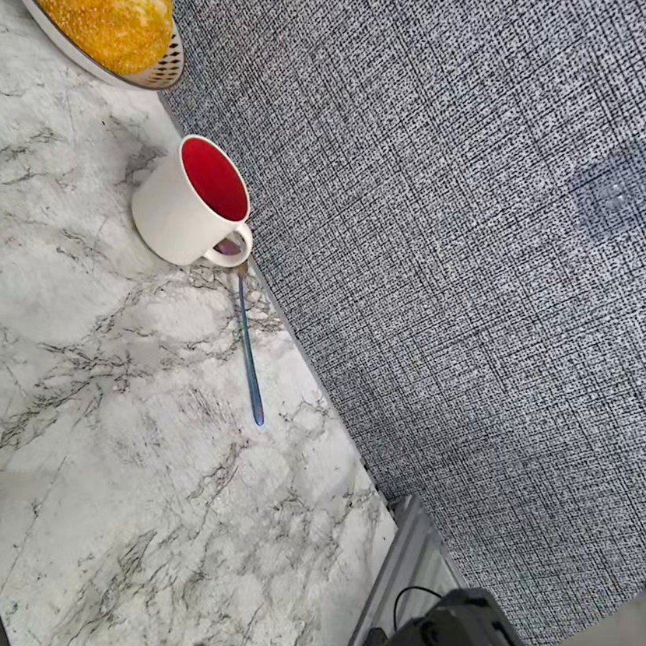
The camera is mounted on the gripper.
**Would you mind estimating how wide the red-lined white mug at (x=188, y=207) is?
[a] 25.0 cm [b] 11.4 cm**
b

